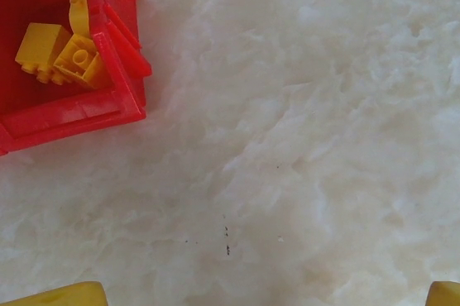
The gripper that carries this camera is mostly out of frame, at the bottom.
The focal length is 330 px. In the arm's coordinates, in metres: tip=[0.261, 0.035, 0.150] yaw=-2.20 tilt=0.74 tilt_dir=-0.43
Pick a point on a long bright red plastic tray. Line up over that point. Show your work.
Long bright red plastic tray: pixel (75, 114)
Where the gripper would land: (300, 279)
Gap right in the image ≈ -0.164 m
Gap up in the image ≈ 0.120 m
Image right, in the arm's axes = (cos(yaw), sin(yaw)) = (cos(-2.20), sin(-2.20)) = (-0.589, -0.808)
Image up, in the arm's axes = (-sin(yaw), cos(yaw)) = (0.808, -0.589)
Move = gap right × image right + gap up × image up = -0.164 × (-0.589, -0.808) + 0.120 × (0.808, -0.589) = (0.194, 0.062) m
New position = tip + move = (0.261, 0.035) + (0.194, 0.062) = (0.455, 0.097) m
Distance to move = √(0.194² + 0.062²) = 0.204 m
Lined up before the move (within 0.02 m)? 0.204 ≥ 0.02, so no
